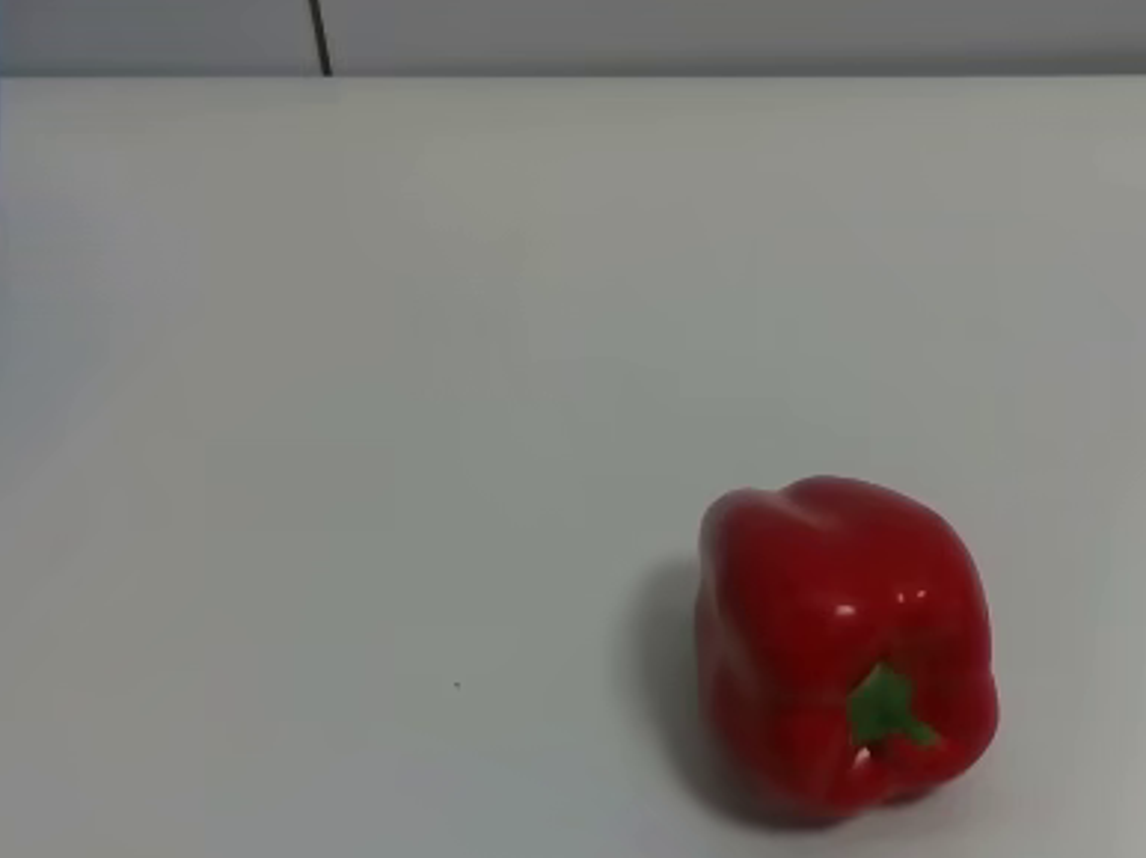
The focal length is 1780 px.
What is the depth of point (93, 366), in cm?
54.6
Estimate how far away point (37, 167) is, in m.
0.607
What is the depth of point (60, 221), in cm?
59.0
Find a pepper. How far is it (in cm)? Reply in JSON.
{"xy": [844, 636], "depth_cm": 42.3}
